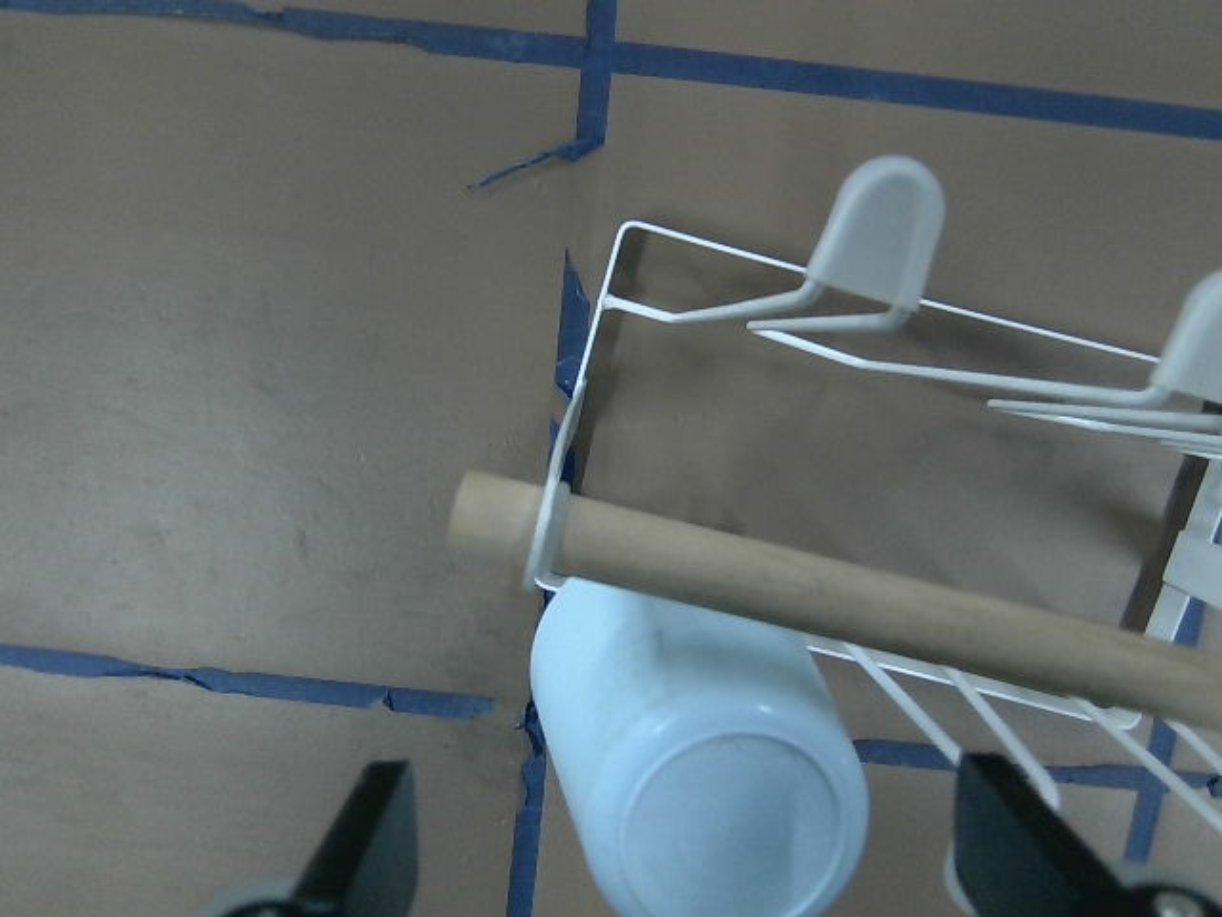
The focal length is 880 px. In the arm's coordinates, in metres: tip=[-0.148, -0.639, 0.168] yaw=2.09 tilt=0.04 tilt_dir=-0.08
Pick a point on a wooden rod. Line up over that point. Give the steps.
Wooden rod: pixel (1033, 648)
Spot straight below the gripper: (679, 764)
Gap right in the picture ~ 0.059 m
Gap up in the picture ~ 0.027 m
Picture right, in the arm's axes = (cos(yaw), sin(yaw)) = (cos(2.09), sin(2.09)) = (-0.496, 0.868)
Picture up, in the arm's axes = (-sin(yaw), cos(yaw)) = (-0.868, -0.496)
Move = gap right * picture right + gap up * picture up = 0.059 * (-0.496, 0.868) + 0.027 * (-0.868, -0.496) = (-0.053, 0.038) m
Target = tip + move = (-0.148, -0.639) + (-0.053, 0.038) = (-0.201, -0.601) m
Length of the move = sqrt((-0.053)**2 + 0.038**2) = 0.065 m
Lined up to begin with (within 0.02 m)? 0.065 >= 0.02, so no
